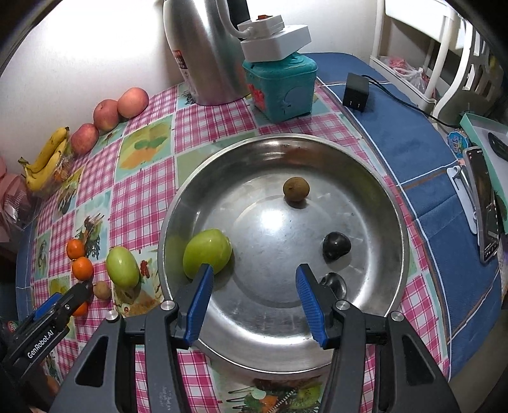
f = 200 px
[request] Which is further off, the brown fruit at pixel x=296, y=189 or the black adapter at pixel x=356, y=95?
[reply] the black adapter
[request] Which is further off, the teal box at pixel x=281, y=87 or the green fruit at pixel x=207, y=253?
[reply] the teal box
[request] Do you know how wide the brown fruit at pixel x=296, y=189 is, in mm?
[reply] 26 mm
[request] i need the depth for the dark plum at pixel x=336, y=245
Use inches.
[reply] 6.1 in
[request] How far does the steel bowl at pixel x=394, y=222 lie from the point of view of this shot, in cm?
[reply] 14.6 cm
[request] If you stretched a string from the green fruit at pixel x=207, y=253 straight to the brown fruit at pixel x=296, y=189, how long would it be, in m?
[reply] 0.100 m
